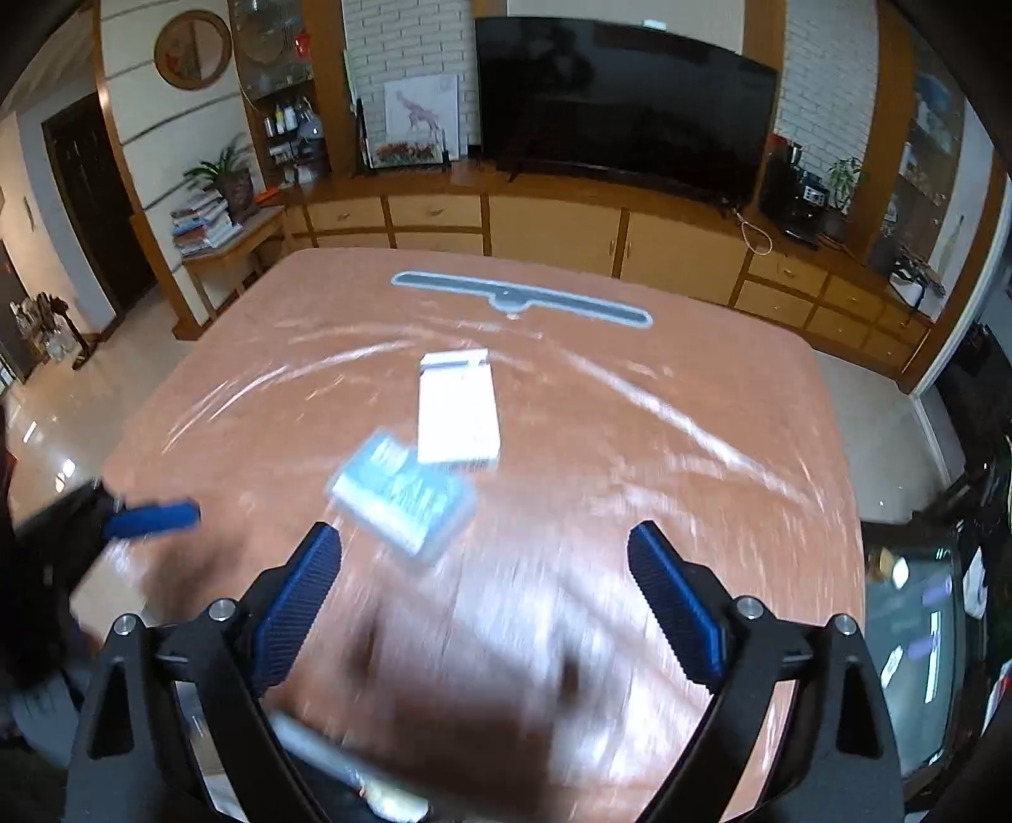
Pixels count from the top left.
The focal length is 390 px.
Hey, can you tell me whether the long wooden sideboard at (557,233) is closer to the camera or farther from it than the blue label?
A. farther
B. closer
-> A
Looking at this image, is the white carton at (458,408) narrow enough for a gripper whose fingers open to 2.3 centimeters?
A. No
B. Yes
-> A
The blue label is where the large dark television has to end up. Which way does it move, left or right?
A. right
B. left
-> B
Tell me whether the white carton at (458,408) is left or right of the large dark television in the image.
A. right
B. left
-> B
To bring the long wooden sideboard at (557,233) to the blue label, should the robot move it toward the left or the right side of the image?
A. right
B. left
-> B
Relative to the long wooden sideboard at (557,233), is the white carton at (458,408) closer to or farther from the camera?
A. farther
B. closer
-> B
With the large dark television as the destination, does the white carton at (458,408) travel closer to the camera or farther from the camera?
A. farther
B. closer
-> A
